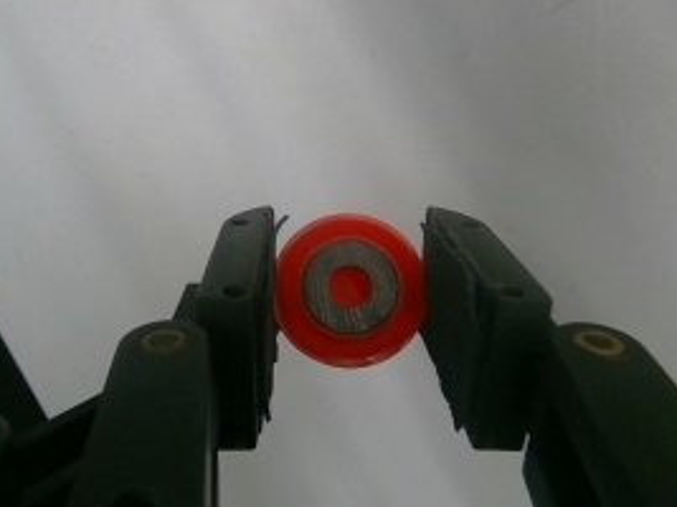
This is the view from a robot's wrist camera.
How much more distant from the viewpoint is the surface at (196, 264) than the surface at (232, 361)?
~10.4cm.

need distance the surface at (232, 361) to the surface at (196, 264)
~10.9cm.

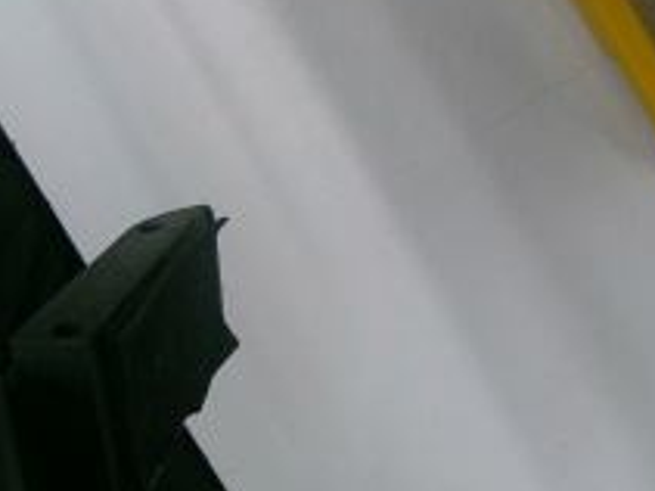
need distance the surface at (374, 455) to the surface at (184, 41)
~24.7cm.

